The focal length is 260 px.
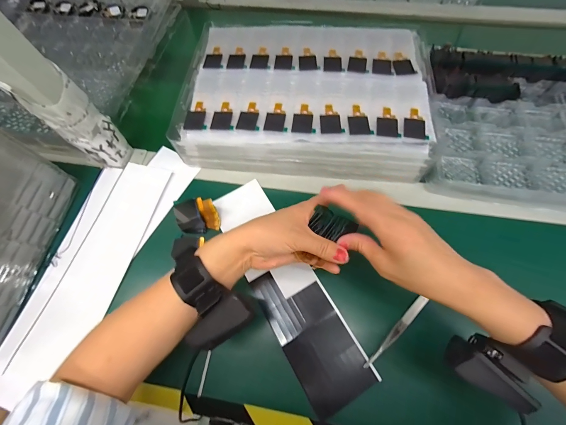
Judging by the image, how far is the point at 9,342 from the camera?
13.09 inches

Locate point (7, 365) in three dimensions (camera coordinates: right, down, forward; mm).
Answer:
(-344, 191, 324)

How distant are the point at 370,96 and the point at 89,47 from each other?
1.773 ft

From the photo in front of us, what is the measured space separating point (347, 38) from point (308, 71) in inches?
4.03

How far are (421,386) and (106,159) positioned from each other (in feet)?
1.869

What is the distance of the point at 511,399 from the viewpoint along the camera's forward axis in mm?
222

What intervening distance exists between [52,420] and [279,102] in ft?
1.310

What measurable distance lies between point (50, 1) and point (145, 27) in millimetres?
243

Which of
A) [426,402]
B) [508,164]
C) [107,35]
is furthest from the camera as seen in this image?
[107,35]

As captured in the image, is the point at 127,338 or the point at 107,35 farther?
the point at 107,35

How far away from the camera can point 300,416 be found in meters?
0.296

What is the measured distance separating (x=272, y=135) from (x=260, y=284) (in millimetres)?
206

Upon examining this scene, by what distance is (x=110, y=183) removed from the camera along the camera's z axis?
420 millimetres

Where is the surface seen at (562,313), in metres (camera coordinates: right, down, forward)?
(0.226, 0.082, 0.211)

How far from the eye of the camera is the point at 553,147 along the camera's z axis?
0.409m

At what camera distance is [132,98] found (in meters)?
0.496

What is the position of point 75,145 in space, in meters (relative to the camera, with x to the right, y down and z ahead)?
(-0.291, -0.095, 0.366)

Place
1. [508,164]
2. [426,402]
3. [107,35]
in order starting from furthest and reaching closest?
[107,35] → [508,164] → [426,402]

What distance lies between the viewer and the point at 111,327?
243 mm

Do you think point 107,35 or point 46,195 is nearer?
point 46,195

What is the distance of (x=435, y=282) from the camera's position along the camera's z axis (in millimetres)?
214

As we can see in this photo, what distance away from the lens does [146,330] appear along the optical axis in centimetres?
24.5
